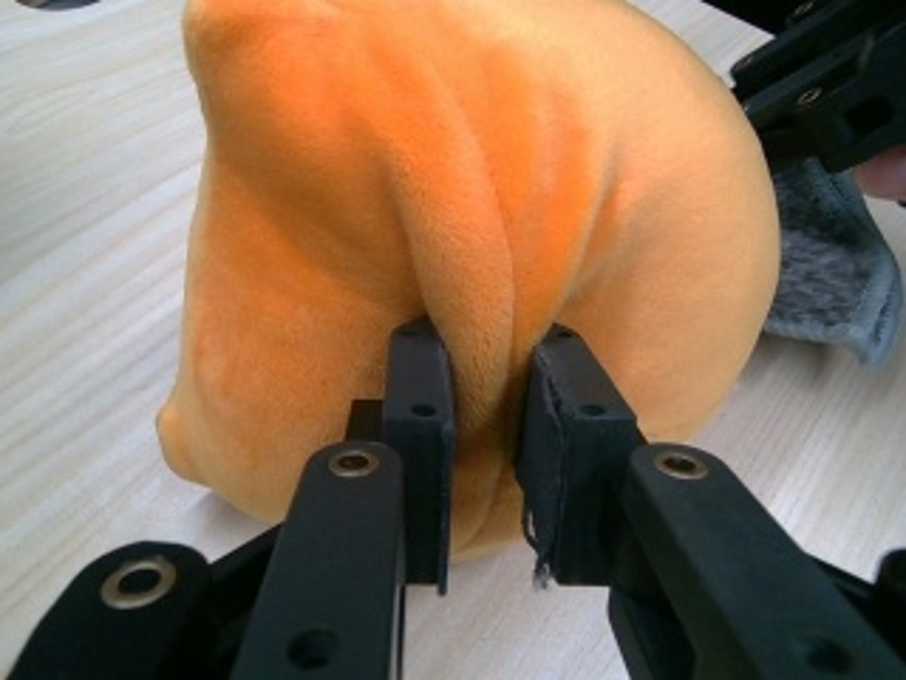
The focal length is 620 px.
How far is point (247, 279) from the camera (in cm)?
9.4
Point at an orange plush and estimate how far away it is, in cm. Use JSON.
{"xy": [465, 213], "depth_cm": 8.1}
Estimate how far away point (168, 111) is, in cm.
25.0
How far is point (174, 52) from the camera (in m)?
0.27
